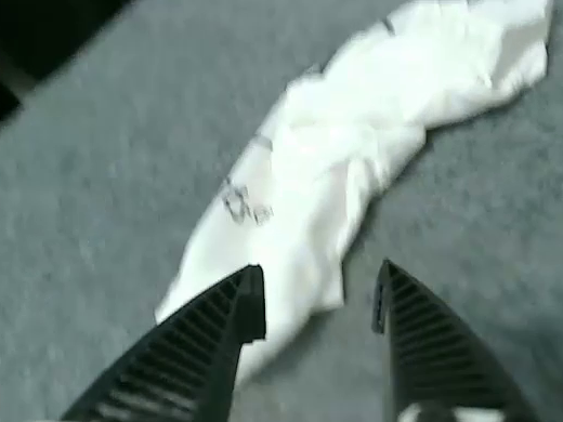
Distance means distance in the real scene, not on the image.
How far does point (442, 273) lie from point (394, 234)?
3.1cm

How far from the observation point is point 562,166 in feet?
0.788

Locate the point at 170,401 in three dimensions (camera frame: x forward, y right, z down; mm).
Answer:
(86, -19, 33)

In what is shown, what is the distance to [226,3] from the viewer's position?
41.5cm

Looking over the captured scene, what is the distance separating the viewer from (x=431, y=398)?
3.27 inches

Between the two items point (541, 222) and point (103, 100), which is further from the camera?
point (103, 100)

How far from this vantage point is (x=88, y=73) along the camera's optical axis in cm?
41.1

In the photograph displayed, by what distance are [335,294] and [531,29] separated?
179 mm

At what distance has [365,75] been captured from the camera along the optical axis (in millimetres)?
282

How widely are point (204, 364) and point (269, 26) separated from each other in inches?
13.11

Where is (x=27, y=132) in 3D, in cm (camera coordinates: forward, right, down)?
(38.6, -19.8, -6.1)

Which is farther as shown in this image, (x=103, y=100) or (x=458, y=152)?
(x=103, y=100)

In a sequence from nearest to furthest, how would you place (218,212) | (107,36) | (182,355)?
(182,355) < (218,212) < (107,36)

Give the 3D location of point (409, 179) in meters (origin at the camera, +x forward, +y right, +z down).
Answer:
(0.261, 0.069, -0.017)

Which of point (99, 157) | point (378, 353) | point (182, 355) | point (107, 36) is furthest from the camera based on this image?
point (107, 36)

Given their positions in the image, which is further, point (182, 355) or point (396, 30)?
point (396, 30)

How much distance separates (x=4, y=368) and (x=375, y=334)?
197 millimetres

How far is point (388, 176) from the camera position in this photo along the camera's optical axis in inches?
9.95

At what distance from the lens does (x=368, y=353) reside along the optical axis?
217mm

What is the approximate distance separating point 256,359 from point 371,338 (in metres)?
0.054

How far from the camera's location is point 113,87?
38.8 cm

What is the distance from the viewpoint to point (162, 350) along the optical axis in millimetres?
99

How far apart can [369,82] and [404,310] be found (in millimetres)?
194
